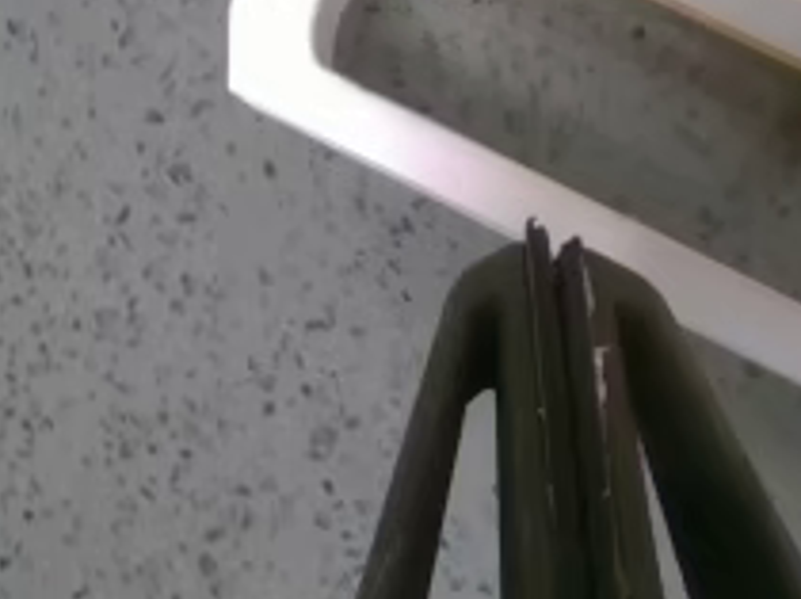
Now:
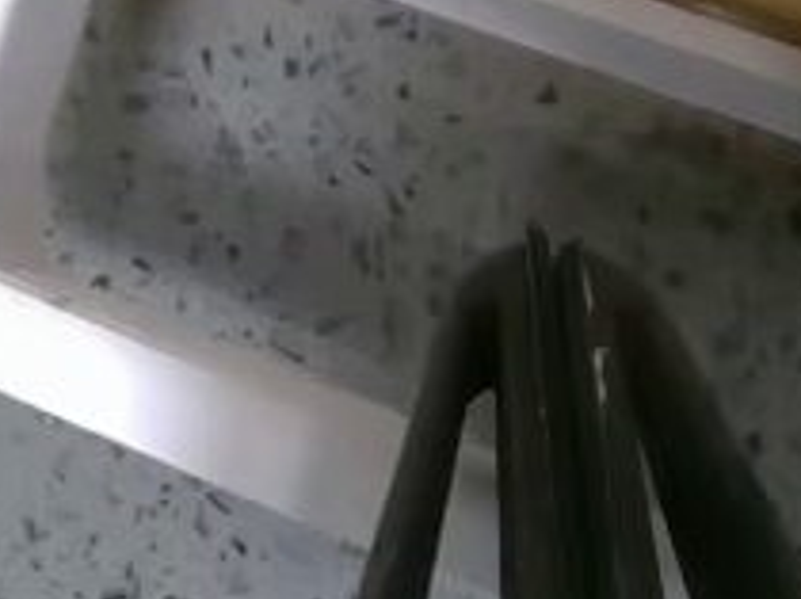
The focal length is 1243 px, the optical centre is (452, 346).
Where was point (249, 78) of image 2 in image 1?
[448, 2]
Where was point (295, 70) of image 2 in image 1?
[478, 0]
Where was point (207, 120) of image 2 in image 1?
[417, 25]
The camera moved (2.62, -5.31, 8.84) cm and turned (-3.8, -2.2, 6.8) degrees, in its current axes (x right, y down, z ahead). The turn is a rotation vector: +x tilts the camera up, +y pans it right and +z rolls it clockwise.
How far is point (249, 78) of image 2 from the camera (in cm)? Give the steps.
Same point in image 1: (448, 2)
Lens distortion: small
With the camera's turn undone = (448, 2) rotated by (3.8, 2.2, -6.8) degrees = (450, -88)
Disparity in x = 450 - 249 = 201 px
Pixels from centre = 450 - 452 = -2 px
Depth = (focal length × move right - pixels from centre × move ahead) / disparity = (1243 × 2.62 - (-2) × 8.84) / 201 = (3256.66 - (-17.68)) / 201 = 3274.34 / 201 = 16.3 cm
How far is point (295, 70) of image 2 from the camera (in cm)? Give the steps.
Same point in image 1: (478, 0)
Lens distortion: small
With the camera's turn undone = (478, 0) rotated by (3.8, 2.2, -6.8) degrees = (480, -94)
Disparity in x = 480 - 295 = 185 px
Pixels from centre = 480 - 452 = 28 px
Depth = (focal length × move right - pixels from centre × move ahead) / disparity = (1243 × 2.62 - 28 × 8.84) / 185 = (3256.66 - 247.52) / 185 = 3009.14 / 185 = 16.3 cm
